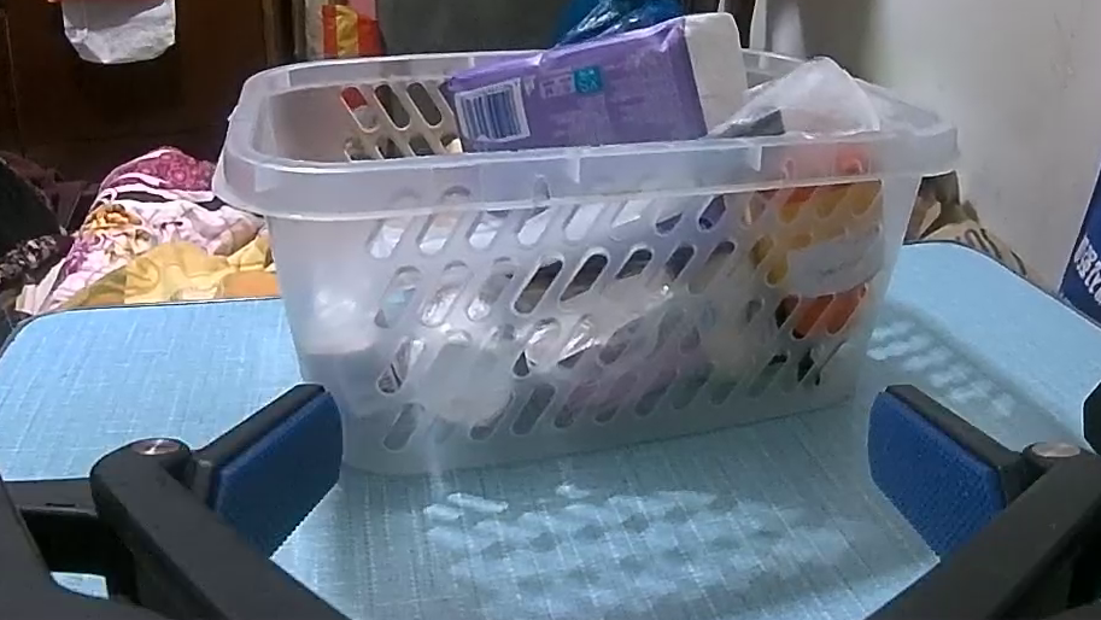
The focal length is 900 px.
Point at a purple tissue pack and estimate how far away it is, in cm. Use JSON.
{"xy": [673, 79], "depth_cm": 34.2}
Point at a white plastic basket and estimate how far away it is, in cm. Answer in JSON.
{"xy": [485, 306], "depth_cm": 29.9}
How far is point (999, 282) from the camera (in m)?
0.50
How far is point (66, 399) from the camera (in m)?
0.35
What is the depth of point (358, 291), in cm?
28.3
